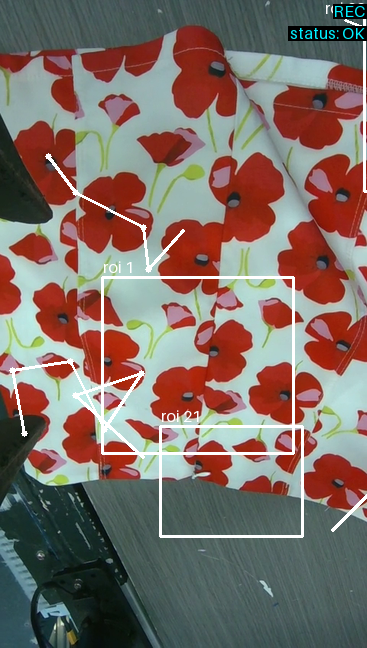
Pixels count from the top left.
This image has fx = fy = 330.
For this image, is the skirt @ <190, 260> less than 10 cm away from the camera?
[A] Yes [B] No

B

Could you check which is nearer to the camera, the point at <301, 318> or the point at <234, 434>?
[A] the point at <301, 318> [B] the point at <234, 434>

A

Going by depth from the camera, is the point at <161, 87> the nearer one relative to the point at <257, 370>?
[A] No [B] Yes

B

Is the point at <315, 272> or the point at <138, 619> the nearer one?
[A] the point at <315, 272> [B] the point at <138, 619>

A

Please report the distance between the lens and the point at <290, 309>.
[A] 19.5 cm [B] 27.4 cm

B

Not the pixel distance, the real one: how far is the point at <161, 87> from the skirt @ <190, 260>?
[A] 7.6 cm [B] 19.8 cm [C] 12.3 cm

C

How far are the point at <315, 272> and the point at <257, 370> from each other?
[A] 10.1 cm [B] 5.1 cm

A

